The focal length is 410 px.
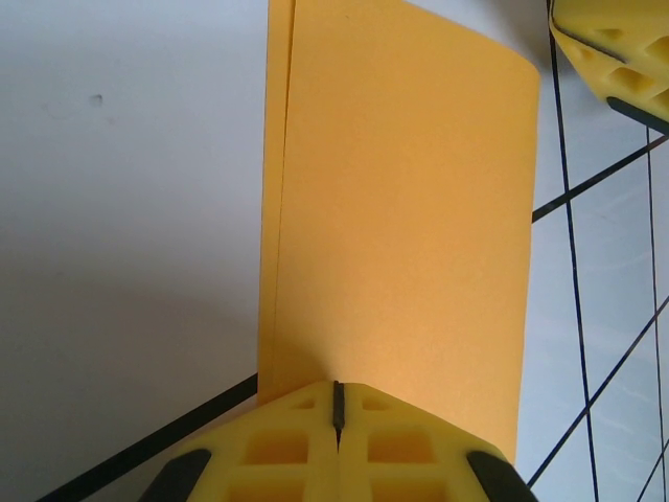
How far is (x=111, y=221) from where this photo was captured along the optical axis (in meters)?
0.07

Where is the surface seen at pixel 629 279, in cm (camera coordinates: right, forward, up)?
(15.5, 21.4, -1.4)

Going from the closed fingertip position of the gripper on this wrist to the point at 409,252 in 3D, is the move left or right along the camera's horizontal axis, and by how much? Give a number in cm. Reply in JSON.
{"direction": "right", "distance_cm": 1.9}

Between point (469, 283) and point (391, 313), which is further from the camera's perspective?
point (469, 283)

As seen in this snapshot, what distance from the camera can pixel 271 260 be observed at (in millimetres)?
84

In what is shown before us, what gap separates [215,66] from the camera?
75 millimetres

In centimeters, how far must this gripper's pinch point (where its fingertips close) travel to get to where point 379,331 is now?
2.1

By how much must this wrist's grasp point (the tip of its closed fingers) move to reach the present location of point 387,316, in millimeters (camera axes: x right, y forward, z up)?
(13, 12, 18)

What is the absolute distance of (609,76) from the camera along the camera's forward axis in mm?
115

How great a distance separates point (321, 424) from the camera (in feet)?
0.23

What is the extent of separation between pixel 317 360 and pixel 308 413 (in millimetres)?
18

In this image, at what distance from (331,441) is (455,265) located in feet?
0.23

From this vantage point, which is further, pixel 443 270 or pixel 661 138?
pixel 661 138

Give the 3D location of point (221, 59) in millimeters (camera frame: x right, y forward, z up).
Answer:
(-20, 75, 36)

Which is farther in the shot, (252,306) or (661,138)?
(661,138)

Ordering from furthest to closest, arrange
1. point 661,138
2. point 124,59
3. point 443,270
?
point 661,138 > point 443,270 > point 124,59

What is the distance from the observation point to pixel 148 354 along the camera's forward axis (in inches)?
2.79

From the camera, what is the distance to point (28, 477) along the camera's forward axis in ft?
0.20

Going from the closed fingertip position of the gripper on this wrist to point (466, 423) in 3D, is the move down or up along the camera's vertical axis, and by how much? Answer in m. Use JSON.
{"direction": "down", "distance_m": 0.020}

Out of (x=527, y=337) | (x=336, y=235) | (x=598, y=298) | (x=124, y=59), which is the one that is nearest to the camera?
(x=124, y=59)

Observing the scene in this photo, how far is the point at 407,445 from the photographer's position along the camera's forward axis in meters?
0.07

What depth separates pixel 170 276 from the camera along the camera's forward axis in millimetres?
72

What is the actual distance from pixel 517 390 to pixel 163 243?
0.13 metres

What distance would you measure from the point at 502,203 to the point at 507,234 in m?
0.01

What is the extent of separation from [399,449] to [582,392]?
6.08 inches

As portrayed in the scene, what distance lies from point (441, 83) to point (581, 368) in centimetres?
14.5

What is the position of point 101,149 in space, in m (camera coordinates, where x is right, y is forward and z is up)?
(-0.036, 0.065, 0.016)
